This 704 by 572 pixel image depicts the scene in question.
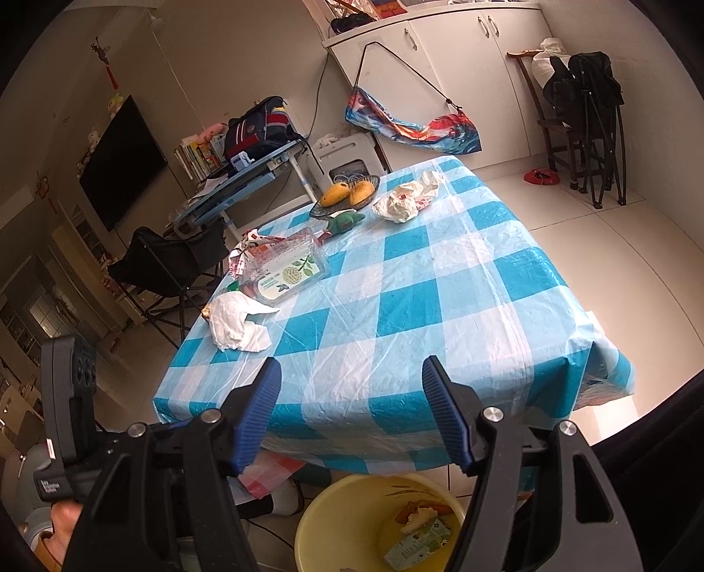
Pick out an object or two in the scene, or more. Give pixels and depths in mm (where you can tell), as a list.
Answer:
- clear box (288,269)
- carton (418,544)
- yellow bucket (317,528)
- desk (440,299): 215 mm

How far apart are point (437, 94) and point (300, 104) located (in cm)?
76.8

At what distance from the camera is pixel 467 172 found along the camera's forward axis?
38.4 centimetres

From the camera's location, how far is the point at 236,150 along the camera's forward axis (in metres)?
1.04

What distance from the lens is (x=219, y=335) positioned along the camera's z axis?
304 mm

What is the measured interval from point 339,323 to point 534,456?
207 millimetres

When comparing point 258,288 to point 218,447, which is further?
point 258,288

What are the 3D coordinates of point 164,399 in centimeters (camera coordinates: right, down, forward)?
(-25.0, 13.9, 27.9)

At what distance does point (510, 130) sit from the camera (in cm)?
102.4

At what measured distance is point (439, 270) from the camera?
243 mm

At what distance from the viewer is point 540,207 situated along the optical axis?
0.91 metres

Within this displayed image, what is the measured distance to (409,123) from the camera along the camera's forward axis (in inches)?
42.57

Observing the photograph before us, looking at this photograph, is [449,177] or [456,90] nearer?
[449,177]

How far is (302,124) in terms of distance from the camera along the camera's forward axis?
133.3 centimetres

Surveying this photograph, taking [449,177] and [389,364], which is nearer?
[389,364]

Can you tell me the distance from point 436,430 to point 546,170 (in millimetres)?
1502

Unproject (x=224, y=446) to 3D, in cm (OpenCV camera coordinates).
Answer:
(-3.7, 4.4, 6.3)

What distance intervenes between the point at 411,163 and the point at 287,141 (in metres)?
0.62
